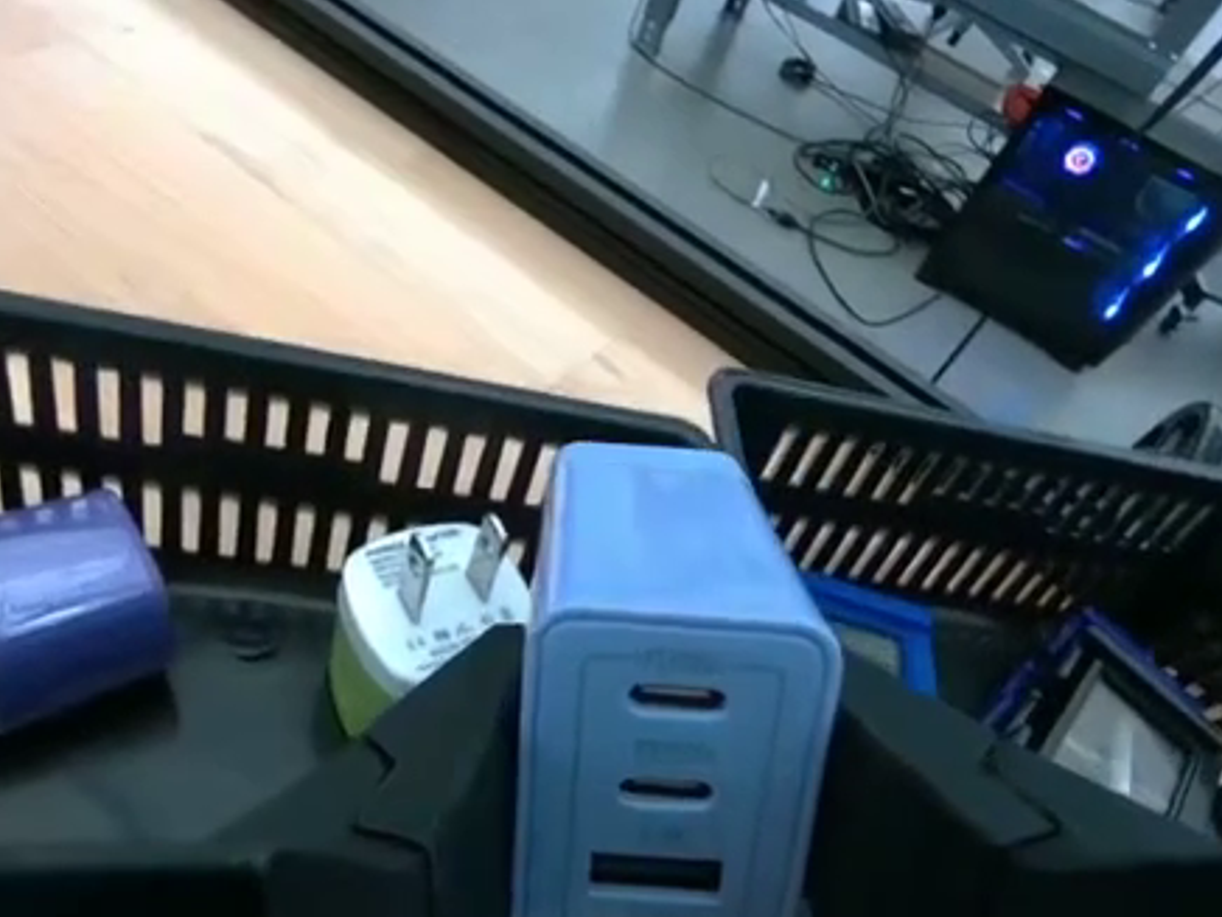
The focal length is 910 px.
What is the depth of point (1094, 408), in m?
1.98
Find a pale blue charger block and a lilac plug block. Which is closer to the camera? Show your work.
Pale blue charger block: at (674, 651), depth ≈ 7.6 cm
Lilac plug block: at (32, 618), depth ≈ 14.7 cm
Compare the depths: 7.6 < 14.7
Closer to the camera: pale blue charger block
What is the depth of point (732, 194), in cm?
216.4
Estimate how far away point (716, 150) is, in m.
2.30
